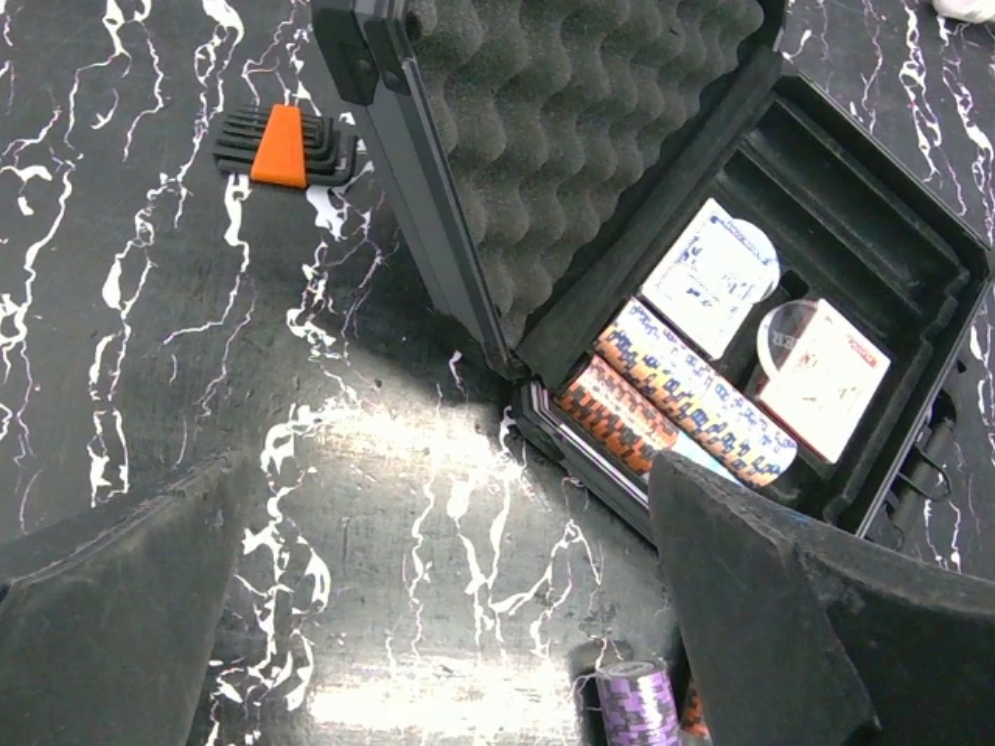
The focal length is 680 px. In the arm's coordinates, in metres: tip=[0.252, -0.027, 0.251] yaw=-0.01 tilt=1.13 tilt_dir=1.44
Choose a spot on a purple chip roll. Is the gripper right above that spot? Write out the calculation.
Purple chip roll: at (627, 714)
Spot straight below the gripper: (340, 508)
Error right in the picture ≈ 0.151 m
Error up in the picture ≈ -0.106 m
Picture right, in the arm's axes = (cos(yaw), sin(yaw)) = (cos(-0.01), sin(-0.01)) = (1.000, -0.010)
Picture up, in the arm's axes = (-sin(yaw), cos(yaw)) = (0.010, 1.000)
Move = error right * picture right + error up * picture up = 0.151 * (1.000, -0.010) + (-0.106) * (0.010, 1.000) = (0.150, -0.108) m
Target = tip + move = (0.252, -0.027) + (0.150, -0.108) = (0.402, -0.135) m
Length of the move = sqrt(0.150^2 + (-0.108)^2) = 0.185 m
Lined up (within 0.02 m)? 0.185 >= 0.02, so no
